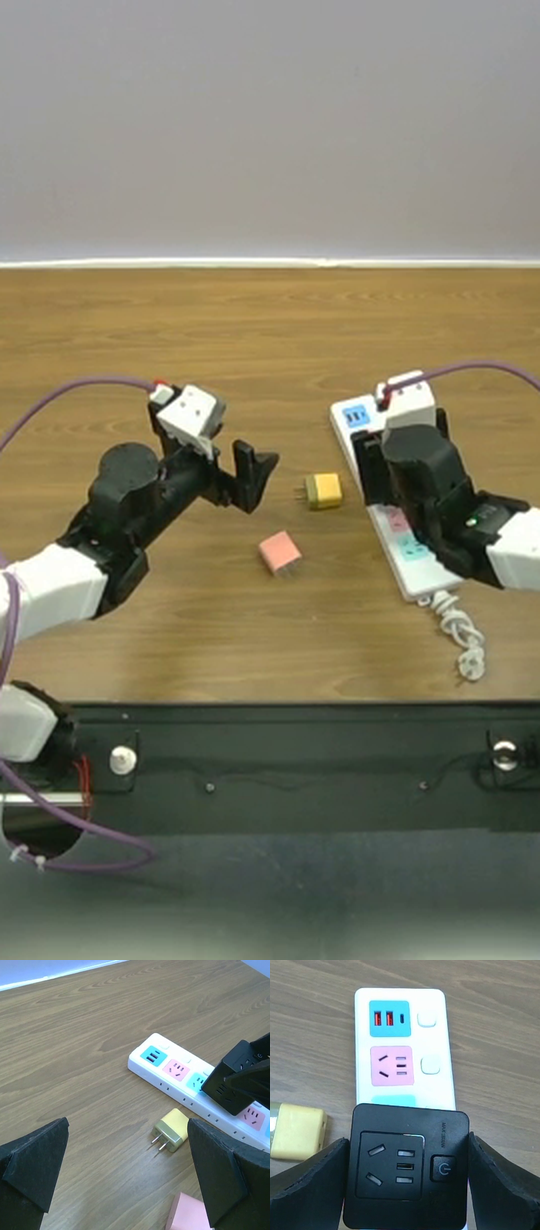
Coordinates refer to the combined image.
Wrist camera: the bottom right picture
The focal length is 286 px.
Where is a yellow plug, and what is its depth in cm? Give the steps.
Pixel: (291, 1131)
Edge pixels: (278, 1158), (287, 1103)
Size in the image = √((287 - 278)² + (1158 - 1103)²) = 56 px
True size ≈ 4.1 cm
Depth = focal length × true size / size in the image = 286 × 4.1 / 56 = 20.9 cm
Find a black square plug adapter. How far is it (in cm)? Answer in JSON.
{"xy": [406, 1176], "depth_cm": 13.2}
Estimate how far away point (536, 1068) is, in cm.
27.9
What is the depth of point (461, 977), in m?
0.29
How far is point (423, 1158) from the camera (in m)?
0.14
